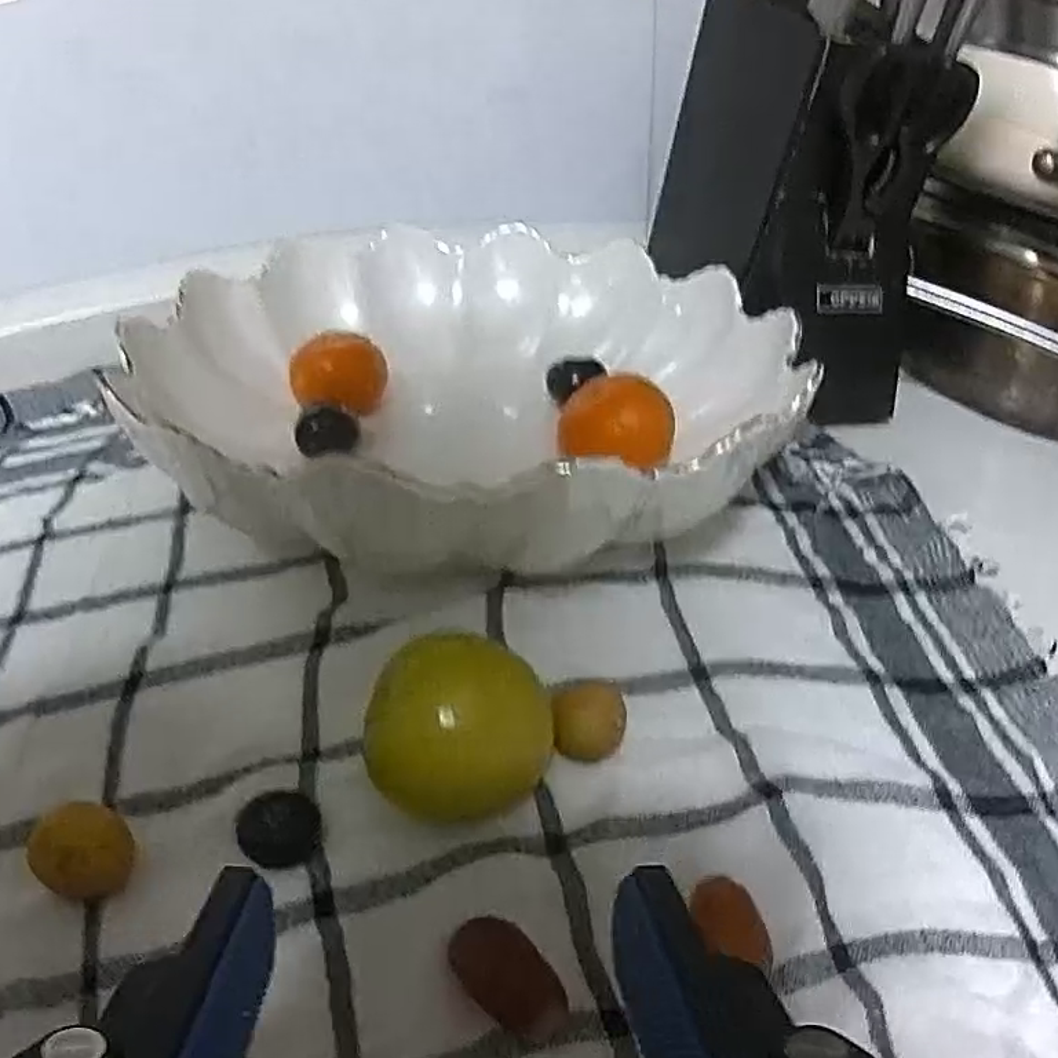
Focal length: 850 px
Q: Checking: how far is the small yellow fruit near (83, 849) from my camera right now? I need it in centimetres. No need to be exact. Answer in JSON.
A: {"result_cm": 19}
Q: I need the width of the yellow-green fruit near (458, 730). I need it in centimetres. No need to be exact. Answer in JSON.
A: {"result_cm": 4}
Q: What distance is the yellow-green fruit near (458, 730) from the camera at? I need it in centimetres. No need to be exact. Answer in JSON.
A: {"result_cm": 19}
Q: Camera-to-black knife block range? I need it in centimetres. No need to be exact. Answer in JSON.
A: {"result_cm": 32}
